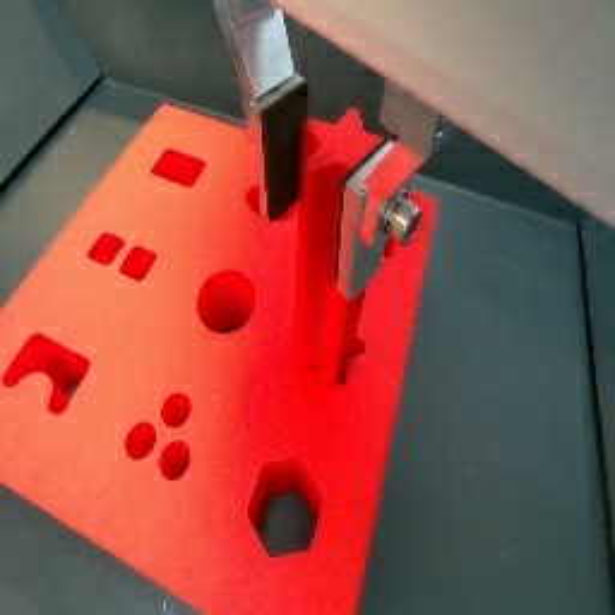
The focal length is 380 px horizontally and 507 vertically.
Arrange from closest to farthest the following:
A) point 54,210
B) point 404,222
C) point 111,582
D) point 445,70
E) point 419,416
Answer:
point 445,70 → point 404,222 → point 111,582 → point 419,416 → point 54,210

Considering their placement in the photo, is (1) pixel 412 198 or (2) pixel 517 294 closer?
(1) pixel 412 198

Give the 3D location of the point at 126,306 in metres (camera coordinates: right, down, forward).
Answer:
(-0.104, 0.000, 0.223)

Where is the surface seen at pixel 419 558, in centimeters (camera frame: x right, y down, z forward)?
(6.8, 10.8, 21.4)

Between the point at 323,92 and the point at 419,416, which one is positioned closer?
the point at 419,416

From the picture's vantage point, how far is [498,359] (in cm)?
27.1

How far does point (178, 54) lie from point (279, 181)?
0.294 metres

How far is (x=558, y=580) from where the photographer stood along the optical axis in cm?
21.1

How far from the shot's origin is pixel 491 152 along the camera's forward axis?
322 millimetres

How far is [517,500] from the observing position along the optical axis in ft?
0.751

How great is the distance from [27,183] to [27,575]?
0.253m

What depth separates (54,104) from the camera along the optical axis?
368 mm

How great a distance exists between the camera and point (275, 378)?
0.205m

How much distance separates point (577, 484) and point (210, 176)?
0.289 meters

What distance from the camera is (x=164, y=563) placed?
0.165 m

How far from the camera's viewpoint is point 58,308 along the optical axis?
221 millimetres

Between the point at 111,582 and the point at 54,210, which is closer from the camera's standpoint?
the point at 111,582

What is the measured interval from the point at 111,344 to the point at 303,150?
0.143 metres

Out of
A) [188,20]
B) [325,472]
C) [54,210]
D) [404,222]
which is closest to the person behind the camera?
[404,222]

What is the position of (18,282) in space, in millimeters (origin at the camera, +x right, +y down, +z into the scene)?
(-220, -15, 289)

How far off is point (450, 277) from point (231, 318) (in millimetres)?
175

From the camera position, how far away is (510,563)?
21.4 cm

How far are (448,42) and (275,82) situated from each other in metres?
0.078
